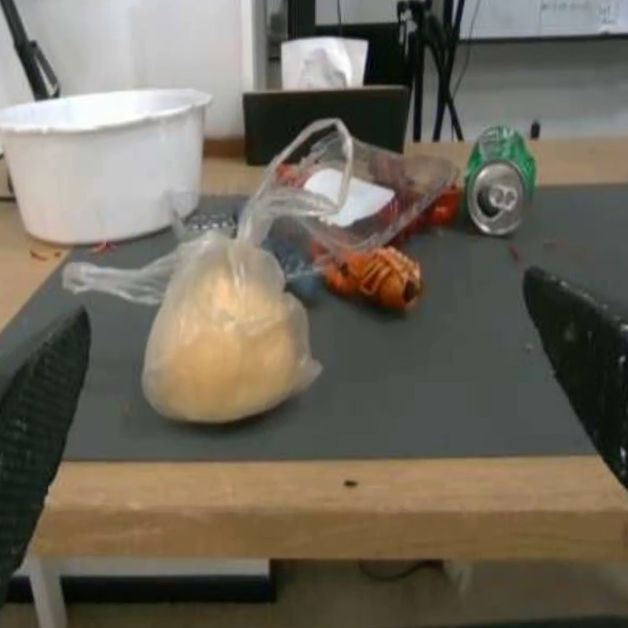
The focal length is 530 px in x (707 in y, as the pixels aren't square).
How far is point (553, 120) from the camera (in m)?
2.732
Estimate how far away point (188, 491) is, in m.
0.242
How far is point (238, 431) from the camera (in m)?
0.275
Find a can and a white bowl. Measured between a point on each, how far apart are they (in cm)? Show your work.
Can: pixel (502, 164), depth ~ 47.5 cm
White bowl: pixel (98, 161), depth ~ 47.2 cm
Offset in the image plane ~ 36.7 cm
Depth offset = 47.5 - 47.2 = 0.3 cm
Straight-line distance = sqrt(offset in the image plane**2 + depth offset**2) = sqrt(36.7**2 + 0.3**2) = 36.7 cm
